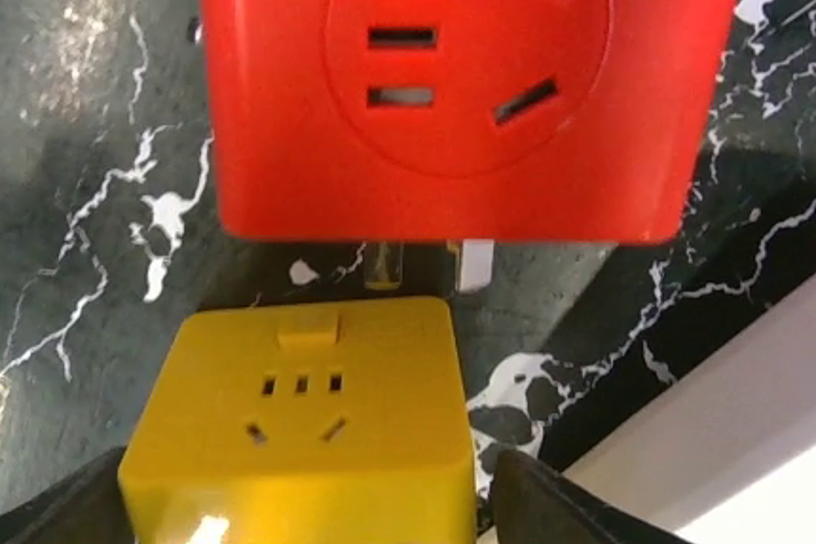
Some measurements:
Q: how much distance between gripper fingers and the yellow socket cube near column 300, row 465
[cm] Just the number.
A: 3.0
